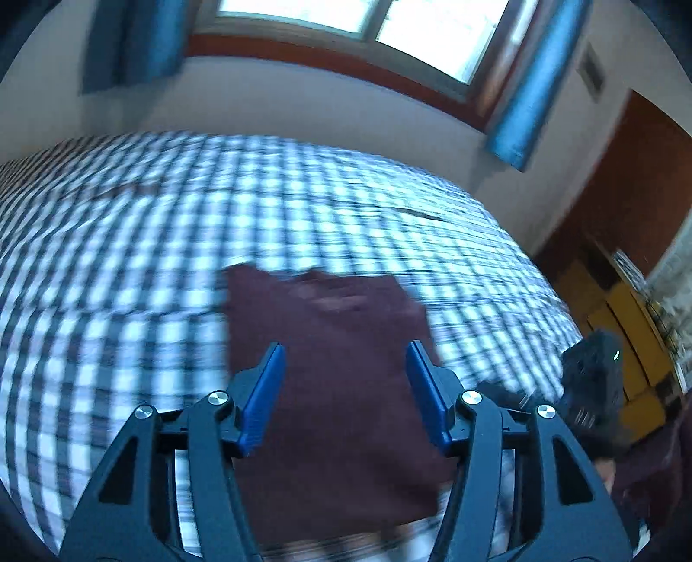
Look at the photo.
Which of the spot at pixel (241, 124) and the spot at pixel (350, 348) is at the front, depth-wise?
the spot at pixel (350, 348)
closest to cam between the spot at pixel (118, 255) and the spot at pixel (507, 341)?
the spot at pixel (118, 255)
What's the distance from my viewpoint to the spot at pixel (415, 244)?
0.464 metres
